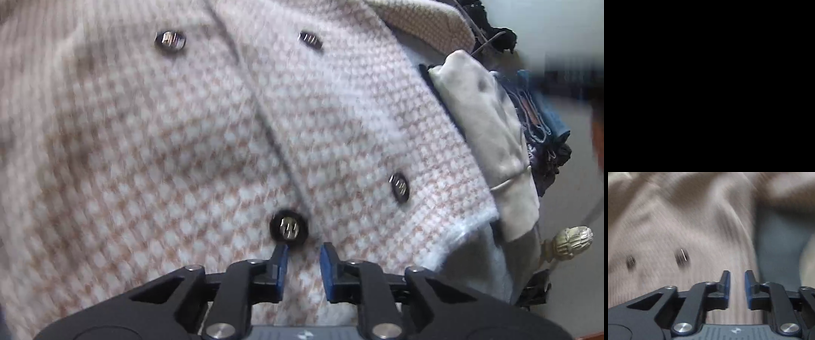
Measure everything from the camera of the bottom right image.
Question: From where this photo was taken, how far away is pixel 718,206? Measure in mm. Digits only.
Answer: 353

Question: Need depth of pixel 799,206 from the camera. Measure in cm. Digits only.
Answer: 31.4

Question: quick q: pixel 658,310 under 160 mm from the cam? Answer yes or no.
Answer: yes

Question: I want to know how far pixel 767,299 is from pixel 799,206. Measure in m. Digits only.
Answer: 0.290

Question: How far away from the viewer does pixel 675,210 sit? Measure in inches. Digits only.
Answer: 16.3

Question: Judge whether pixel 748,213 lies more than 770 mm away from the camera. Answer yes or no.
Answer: no

